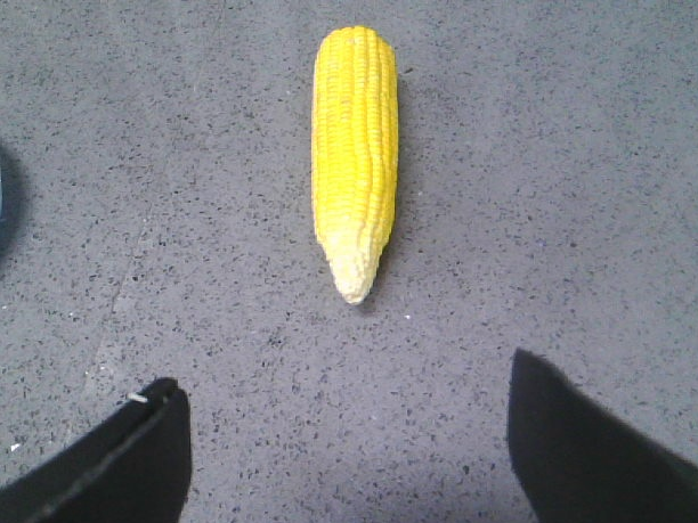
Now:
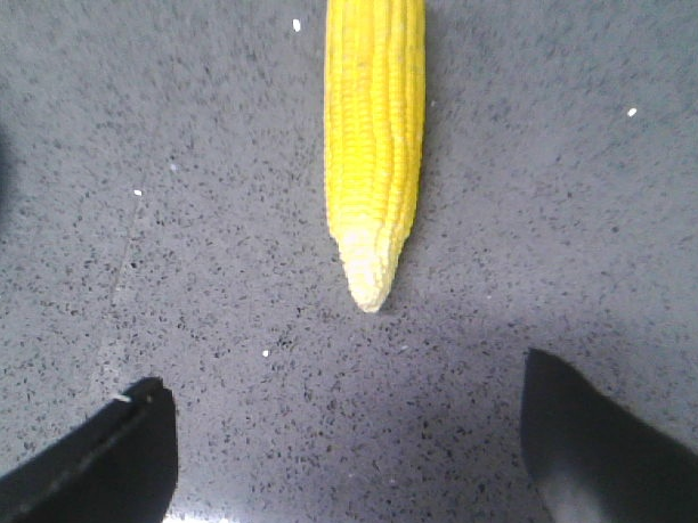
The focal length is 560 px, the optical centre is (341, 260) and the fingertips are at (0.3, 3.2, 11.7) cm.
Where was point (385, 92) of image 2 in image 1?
[364, 122]
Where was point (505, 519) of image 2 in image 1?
[491, 498]
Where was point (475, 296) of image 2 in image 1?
[450, 300]
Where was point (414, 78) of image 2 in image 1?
[389, 116]
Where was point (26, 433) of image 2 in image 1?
[18, 427]
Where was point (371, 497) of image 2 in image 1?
[358, 480]
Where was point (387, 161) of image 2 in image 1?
[366, 173]
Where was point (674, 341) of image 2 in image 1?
[636, 335]
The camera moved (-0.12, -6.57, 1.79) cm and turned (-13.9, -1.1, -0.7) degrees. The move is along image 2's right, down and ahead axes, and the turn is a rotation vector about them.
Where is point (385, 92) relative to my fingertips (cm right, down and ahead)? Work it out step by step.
Match in image 1: (364, 122)
Lens distortion: small
With the camera's turn undone = (364, 122) rotated by (13.9, 1.1, 0.7) degrees = (380, -34)
Parallax in y = -34 - 92 = -126 px
Pixels from centre = -34 - 260 = -294 px
Depth = (focal length * move down - pixels from centre * move ahead) / parallax = (560 * (-6.57) - (-294) * 1.79) / (-126) = (-3679.2 - (-526.26)) / (-126) = -3152.94 / (-126) = 25.0 cm
Right of the camera = (x - centre x) * depth / focal length = (385 - 341) * 25.0 / 560 = 2.0 cm
Down from the camera = (y - centre y) * depth / focal length = (92 - 260) * 25.0 / 560 = -7.5 cm
Offset = (right, down, depth) - fingertips = (2.0, -7.5, 25.0) - (0.3, 3.2, 11.7) = (1.7, -10.7, 13.3) cm
Would the fingertips close on that exact spot? no
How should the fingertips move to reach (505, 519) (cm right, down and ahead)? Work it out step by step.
Match in image 1: (491, 498)
Lens distortion: small
With the camera's turn undone = (491, 498) rotated by (13.9, 1.1, 0.7) degrees = (490, 352)
Parallax in y = 352 - 519 = -167 px
Pixels from centre = 352 - 260 = 92 px
Depth = (focal length * move down - pixels from centre * move ahead) / parallax = (560 * (-6.57) - 92 * 1.79) / (-167) = (-3679.2 - 164.68) / (-167) = -3843.88 / (-167) = 23.0 cm
Right of the camera = (x - centre x) * depth / focal length = (505 - 341) * 23.0 / 560 = 6.7 cm
Down from the camera = (y - centre y) * depth / focal length = (519 - 260) * 23.0 / 560 = 10.6 cm
Offset = (right, down, depth) - fingertips = (6.7, 10.6, 23.0) - (0.3, 3.2, 11.7) = (6.4, 7.4, 11.3) cm
Would the fingertips close on that exact spot? no
